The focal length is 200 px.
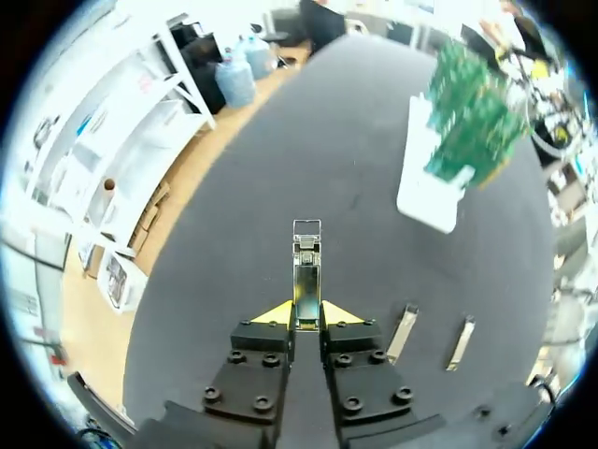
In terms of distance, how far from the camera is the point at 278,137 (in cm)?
23.6

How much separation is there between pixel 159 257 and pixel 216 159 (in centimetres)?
14.7

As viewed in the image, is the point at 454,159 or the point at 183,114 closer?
the point at 454,159

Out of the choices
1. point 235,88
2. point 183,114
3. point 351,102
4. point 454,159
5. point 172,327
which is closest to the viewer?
point 454,159

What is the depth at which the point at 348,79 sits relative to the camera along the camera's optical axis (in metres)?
0.283

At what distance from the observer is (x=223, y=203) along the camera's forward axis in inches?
8.20

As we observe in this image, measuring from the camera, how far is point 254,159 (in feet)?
0.740

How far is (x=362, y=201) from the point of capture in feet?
0.664

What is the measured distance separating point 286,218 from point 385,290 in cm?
12.2

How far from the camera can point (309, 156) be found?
0.733 ft

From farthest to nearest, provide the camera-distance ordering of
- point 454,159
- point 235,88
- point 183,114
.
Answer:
1. point 235,88
2. point 183,114
3. point 454,159

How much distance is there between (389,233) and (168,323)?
0.265 metres

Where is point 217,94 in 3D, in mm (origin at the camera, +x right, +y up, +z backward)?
(-722, 1080, -1182)

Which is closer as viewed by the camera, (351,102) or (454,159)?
(454,159)

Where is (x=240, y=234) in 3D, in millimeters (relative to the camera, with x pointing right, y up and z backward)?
(-69, -6, -196)

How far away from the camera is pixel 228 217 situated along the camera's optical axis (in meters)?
0.203

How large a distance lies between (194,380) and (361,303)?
0.662 feet

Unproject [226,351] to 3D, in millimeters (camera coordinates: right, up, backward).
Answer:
(-80, -122, -156)

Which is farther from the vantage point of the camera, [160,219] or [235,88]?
[235,88]

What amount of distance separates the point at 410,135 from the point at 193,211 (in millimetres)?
305

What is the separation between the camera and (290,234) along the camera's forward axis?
0.194 metres

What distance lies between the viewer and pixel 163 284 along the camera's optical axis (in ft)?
0.586

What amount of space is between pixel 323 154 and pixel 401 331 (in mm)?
211
